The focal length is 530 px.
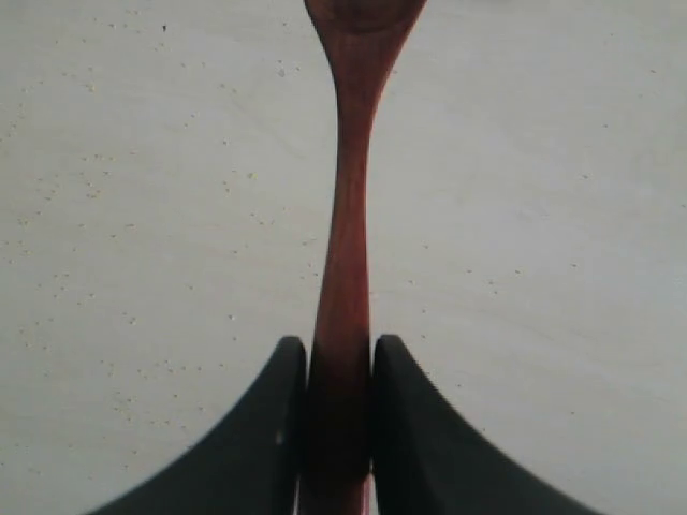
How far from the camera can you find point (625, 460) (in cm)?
35.8

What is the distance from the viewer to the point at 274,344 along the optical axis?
1.137 feet

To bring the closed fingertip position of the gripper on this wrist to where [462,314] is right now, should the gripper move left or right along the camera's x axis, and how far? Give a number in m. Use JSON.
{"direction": "right", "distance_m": 0.080}

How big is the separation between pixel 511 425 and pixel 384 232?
154 mm

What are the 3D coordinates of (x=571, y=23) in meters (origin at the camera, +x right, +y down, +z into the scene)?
(0.145, -0.134, 0.336)

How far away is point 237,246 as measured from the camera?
341 mm

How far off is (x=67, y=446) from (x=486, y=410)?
0.905 feet

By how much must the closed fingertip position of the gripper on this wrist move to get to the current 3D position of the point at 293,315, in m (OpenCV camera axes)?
(-0.030, 0.021, 0.225)

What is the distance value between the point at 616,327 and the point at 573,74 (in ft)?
0.547

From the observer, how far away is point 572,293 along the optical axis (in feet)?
1.143

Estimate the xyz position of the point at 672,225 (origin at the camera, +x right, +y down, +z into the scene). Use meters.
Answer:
(0.215, -0.006, 0.347)

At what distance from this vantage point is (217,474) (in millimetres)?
67

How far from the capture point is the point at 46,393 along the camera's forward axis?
1.131ft

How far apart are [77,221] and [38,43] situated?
0.367 feet

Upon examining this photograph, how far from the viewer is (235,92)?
33.4cm

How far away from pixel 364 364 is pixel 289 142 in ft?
0.828

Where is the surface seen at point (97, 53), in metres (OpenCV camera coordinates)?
(-0.151, -0.113, 0.331)

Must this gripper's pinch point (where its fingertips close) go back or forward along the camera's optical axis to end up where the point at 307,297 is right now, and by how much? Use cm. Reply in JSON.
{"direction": "forward", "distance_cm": 22.4}

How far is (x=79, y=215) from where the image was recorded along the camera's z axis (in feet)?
1.108

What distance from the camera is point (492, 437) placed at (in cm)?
35.4

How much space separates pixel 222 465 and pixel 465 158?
0.298m

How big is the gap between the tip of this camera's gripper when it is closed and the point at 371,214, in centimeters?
22.7
